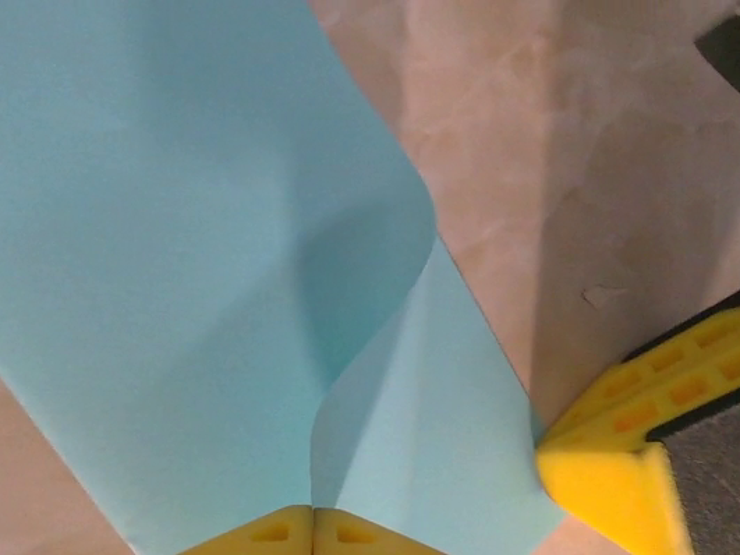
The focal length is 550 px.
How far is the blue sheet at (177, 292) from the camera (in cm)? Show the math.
Actual span ≈ 10.0 cm
Edge pixels: (17, 397), (399, 147)
Apparent span = √((399 - 17)² + (397 - 147)²) = 457 px
Distance from the camera = focal length × actual span / apparent span = 550 × 10.0 / 457 = 12.0 cm
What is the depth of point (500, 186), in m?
0.142
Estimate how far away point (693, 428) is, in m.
0.103
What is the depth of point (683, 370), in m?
0.122
